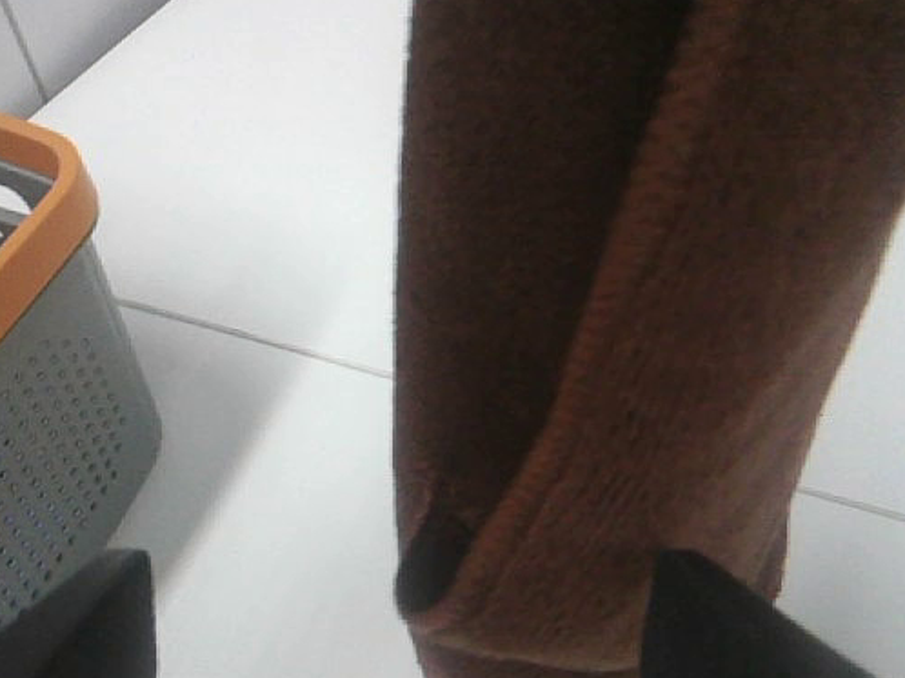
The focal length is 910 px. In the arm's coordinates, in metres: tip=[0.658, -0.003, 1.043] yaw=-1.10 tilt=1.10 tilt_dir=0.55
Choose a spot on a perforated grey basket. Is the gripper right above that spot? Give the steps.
Perforated grey basket: pixel (8, 491)
Where the gripper would land: below the picture
Error right in the picture ≈ -0.192 m
Error up in the picture ≈ 0.172 m
Picture right, in the arm's axes = (cos(yaw), sin(yaw)) = (cos(-1.10), sin(-1.10)) = (0.454, -0.891)
Picture up, in the arm's axes = (-sin(yaw), cos(yaw)) = (0.891, 0.454)
Move = error right × picture right + error up × picture up = -0.192 × (0.454, -0.891) + 0.172 × (0.891, 0.454) = (0.066, 0.249) m
Goal = tip + move = (0.658, -0.003) + (0.066, 0.249) = (0.724, 0.246) m
Length of the move = √(0.066² + 0.249²) = 0.258 m
Lined up (within 0.02 m)? 0.258 ≥ 0.02, so no
